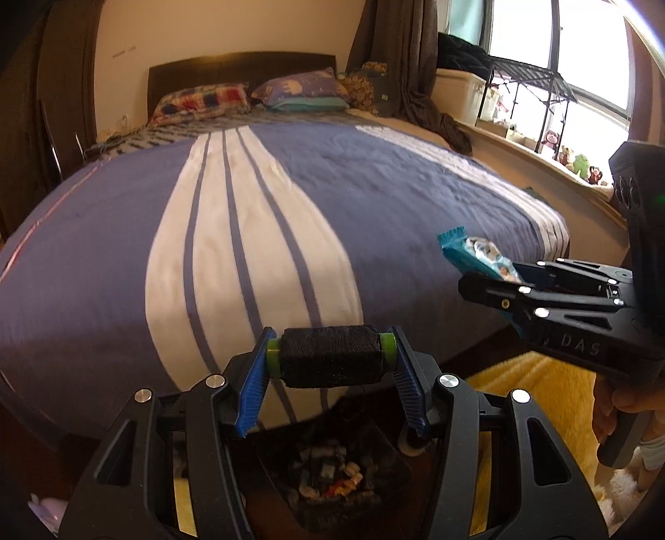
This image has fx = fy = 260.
Input: Locate the packet with one point.
Output: 477,255
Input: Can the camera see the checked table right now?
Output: No
Input: Camera-to-spot at pixel 546,301 range? Answer in m. Tell me briefly.
Output: Approximately 0.088m.
Input: dist the spot at pixel 305,120 to the spot at pixel 335,128? Answer in m. Tell me briefly.
Output: Around 0.287m, point to point.
